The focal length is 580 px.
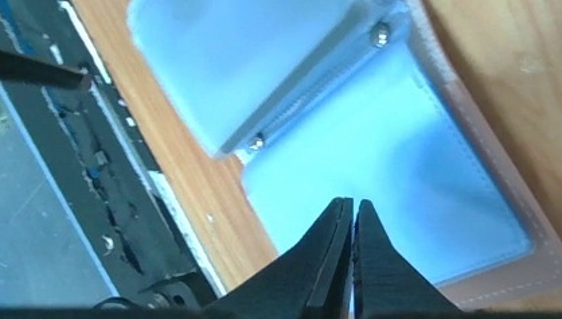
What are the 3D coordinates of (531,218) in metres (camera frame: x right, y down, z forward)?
(0.063, 0.015, 0.138)

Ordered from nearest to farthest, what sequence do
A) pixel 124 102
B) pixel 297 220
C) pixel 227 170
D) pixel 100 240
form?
pixel 297 220
pixel 227 170
pixel 124 102
pixel 100 240

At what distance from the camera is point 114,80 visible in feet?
0.905

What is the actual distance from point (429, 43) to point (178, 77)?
0.095 metres

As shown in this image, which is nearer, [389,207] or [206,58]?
[389,207]

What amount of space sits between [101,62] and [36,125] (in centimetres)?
9.8

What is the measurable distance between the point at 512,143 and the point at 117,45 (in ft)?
0.600

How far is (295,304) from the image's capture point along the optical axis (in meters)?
0.081

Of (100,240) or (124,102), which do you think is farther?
(100,240)

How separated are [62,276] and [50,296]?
0.180ft

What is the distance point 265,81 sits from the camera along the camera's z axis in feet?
0.574

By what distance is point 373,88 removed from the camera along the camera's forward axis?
151mm

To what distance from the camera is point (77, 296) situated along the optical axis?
0.435 m

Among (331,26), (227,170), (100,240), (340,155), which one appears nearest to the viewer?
(331,26)

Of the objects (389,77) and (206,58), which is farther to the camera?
(206,58)

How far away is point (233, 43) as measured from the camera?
17.8 centimetres

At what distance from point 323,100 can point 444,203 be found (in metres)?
0.046

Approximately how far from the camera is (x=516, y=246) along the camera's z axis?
13.9cm

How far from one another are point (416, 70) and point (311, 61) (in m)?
0.033

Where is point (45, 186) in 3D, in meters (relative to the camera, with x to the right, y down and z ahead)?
(-0.145, 0.016, 0.389)

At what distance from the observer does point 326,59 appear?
15.7 centimetres

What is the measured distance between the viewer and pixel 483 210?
0.466 feet

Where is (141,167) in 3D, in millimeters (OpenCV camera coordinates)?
(-65, 4, 294)
